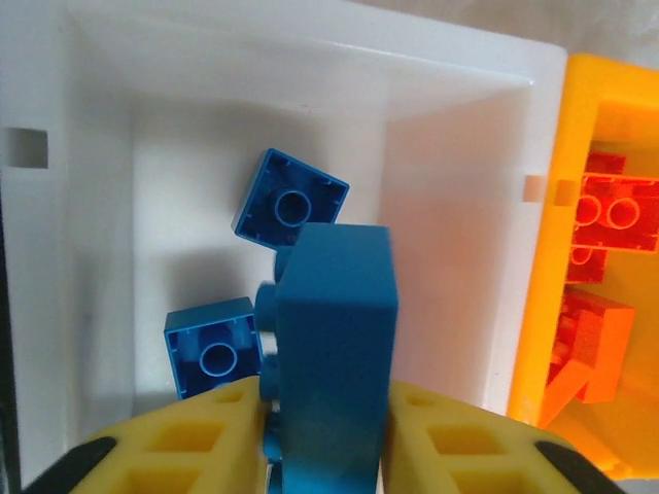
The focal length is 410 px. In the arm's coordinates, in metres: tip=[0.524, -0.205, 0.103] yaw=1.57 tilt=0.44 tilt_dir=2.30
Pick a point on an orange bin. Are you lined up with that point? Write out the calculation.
Orange bin: pixel (541, 258)
Where the gripper would land: (326, 398)
Gap right in the picture ≈ 0.062 m
Gap up in the picture ≈ 0.029 m
Picture right, in the arm's axes = (cos(yaw), sin(yaw)) = (cos(1.57), sin(1.57)) = (0.001, 1.000)
Picture up, in the arm's axes = (-sin(yaw), cos(yaw)) = (-1.000, 0.001)
Move = gap right × picture right + gap up × picture up = 0.062 × (0.001, 1.000) + 0.029 × (-1.000, 0.001) = (-0.029, 0.062) m
New position = tip + move = (0.524, -0.205) + (-0.029, 0.062) = (0.495, -0.143) m
Distance to move = √((-0.029)² + 0.062²) = 0.068 m
Lined up (within 0.02 m)? 0.068 ≥ 0.02, so no
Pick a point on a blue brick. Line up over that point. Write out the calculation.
Blue brick: pixel (337, 329)
Where the gripper would land: (326, 398)
Gap right in the picture ≈ -0.006 m (as if seen from straight overhead; perspective puts the point's pixel right of the landing spot)
Gap up in the picture ≈ 0.026 m
Picture right, in the arm's axes = (cos(yaw), sin(yaw)) = (cos(1.57), sin(1.57)) = (0.001, 1.000)
Picture up, in the arm's axes = (-sin(yaw), cos(yaw)) = (-1.000, 0.001)
Move = gap right × picture right + gap up × picture up = -0.006 × (0.001, 1.000) + 0.026 × (-1.000, 0.001) = (-0.026, -0.006) m
New position = tip + move = (0.524, -0.205) + (-0.026, -0.006) = (0.498, -0.211) m
Distance to move = √((-0.026)² + (-0.006)²) = 0.027 m
Lined up already (within 0.02 m)? 0.027 ≥ 0.02, so no
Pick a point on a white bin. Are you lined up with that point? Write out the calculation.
White bin: pixel (453, 154)
Where the gripper would land: (326, 398)
Gap right in the picture ≈ 0.052 m
Gap up in the picture ≈ 0.058 m
Picture right, in the arm's axes = (cos(yaw), sin(yaw)) = (cos(1.57), sin(1.57)) = (0.001, 1.000)
Picture up, in the arm's axes = (-sin(yaw), cos(yaw)) = (-1.000, 0.001)
Move = gap right × picture right + gap up × picture up = 0.052 × (0.001, 1.000) + 0.058 × (-1.000, 0.001) = (-0.058, 0.052) m
New position = tip + move = (0.524, -0.205) + (-0.058, 0.052) = (0.466, -0.153) m
Distance to move = √((-0.058)² + 0.052²) = 0.078 m
Lined up (within 0.02 m)? 0.078 ≥ 0.02, so no
